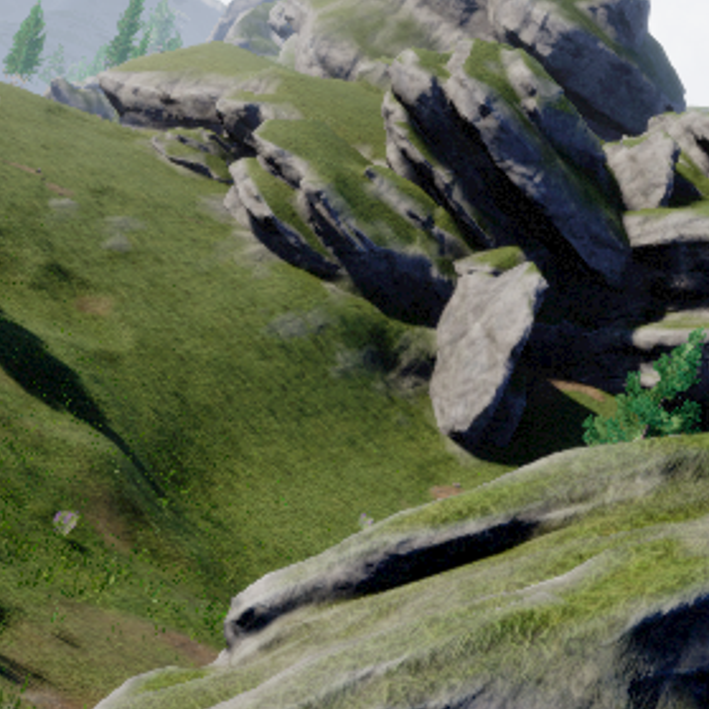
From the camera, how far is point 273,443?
35.0m

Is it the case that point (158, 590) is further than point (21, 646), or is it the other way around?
point (158, 590)

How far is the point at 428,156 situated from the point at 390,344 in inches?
485

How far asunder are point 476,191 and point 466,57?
8.09m

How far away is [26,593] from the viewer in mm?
17833

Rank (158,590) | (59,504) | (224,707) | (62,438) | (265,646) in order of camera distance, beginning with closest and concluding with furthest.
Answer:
(224,707), (265,646), (158,590), (59,504), (62,438)

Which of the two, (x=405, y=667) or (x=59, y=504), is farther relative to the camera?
(x=59, y=504)

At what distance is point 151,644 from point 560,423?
27194 millimetres

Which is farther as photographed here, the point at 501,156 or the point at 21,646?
the point at 501,156

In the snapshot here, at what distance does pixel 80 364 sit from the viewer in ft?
102

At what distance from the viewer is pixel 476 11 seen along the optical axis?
69.2 m

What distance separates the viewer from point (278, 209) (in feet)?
146

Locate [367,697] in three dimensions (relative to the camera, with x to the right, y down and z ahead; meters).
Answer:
(0.13, 2.60, 6.98)

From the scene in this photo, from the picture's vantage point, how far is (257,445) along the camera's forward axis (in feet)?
113

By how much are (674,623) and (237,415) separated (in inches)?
1154

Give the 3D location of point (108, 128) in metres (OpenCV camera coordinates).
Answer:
(-16.58, -15.50, 54.28)

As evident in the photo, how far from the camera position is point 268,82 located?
57496 mm

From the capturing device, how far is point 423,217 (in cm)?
4613

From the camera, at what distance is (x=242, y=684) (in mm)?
8450

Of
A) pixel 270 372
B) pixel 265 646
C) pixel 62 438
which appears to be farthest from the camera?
pixel 270 372

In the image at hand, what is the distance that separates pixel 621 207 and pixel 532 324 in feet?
36.7

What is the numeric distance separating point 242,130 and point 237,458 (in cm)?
2884

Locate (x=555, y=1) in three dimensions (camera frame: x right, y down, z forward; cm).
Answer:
(1713, -3009, 6418)
